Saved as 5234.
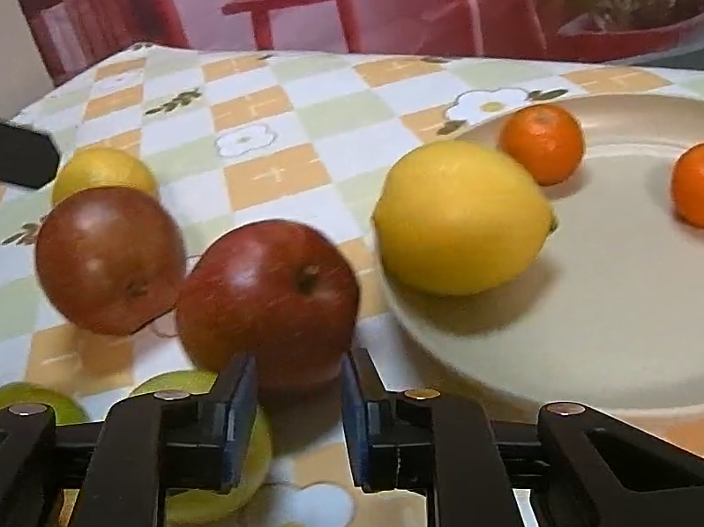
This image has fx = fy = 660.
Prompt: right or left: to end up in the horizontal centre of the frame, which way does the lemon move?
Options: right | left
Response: left

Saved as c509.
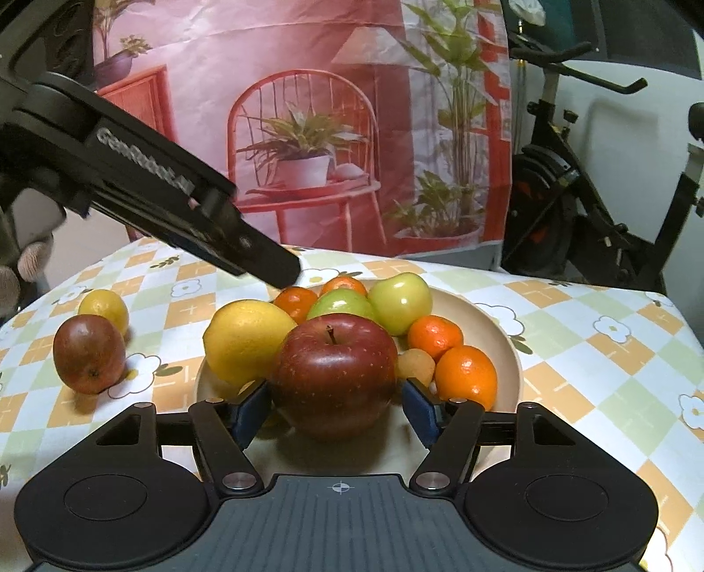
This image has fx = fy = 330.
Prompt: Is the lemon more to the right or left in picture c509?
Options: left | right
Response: left

